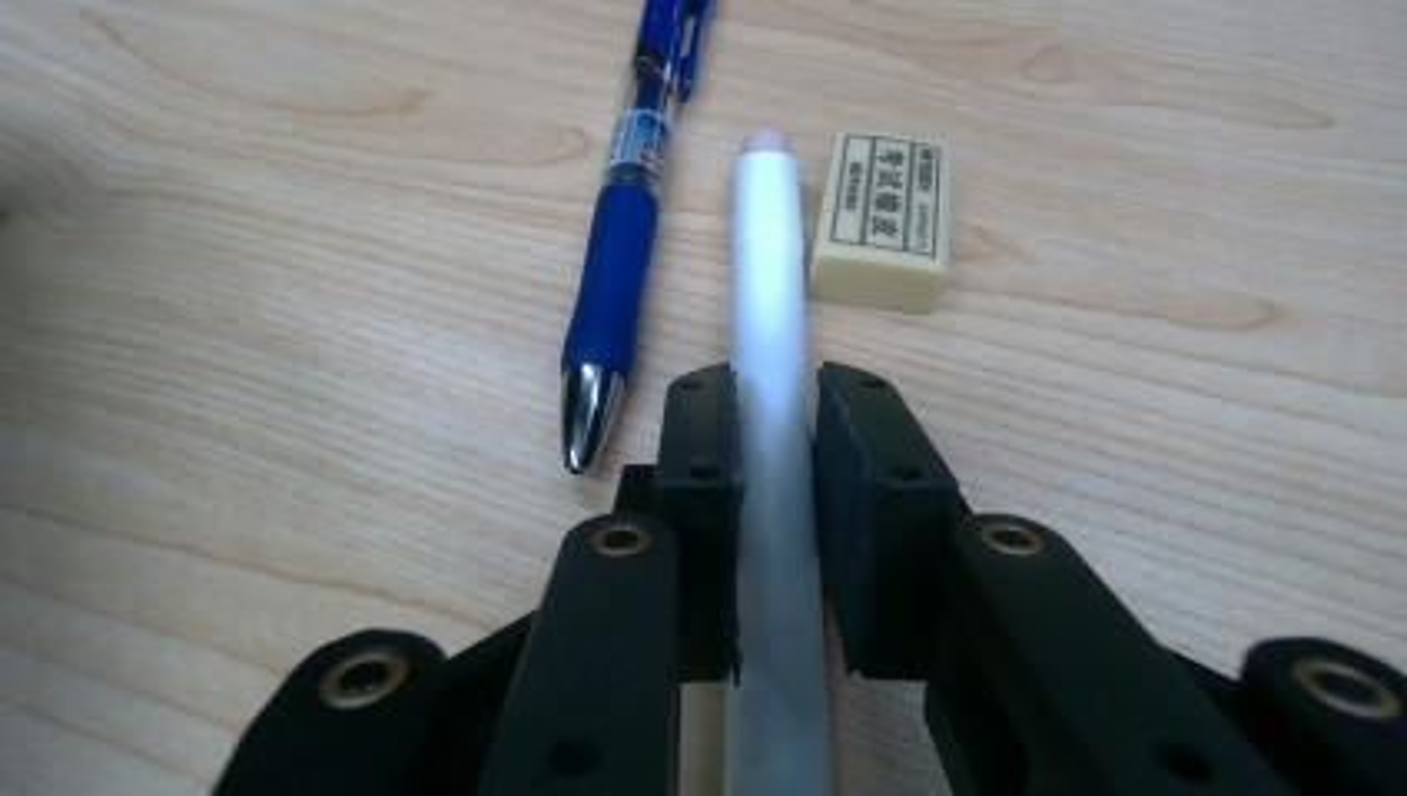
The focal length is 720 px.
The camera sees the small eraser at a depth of 12.3 centimetres.
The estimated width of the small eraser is 2.2 centimetres.
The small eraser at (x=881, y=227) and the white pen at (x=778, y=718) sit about 8.1 centimetres from each other.
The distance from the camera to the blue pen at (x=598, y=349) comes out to 11.5 centimetres.
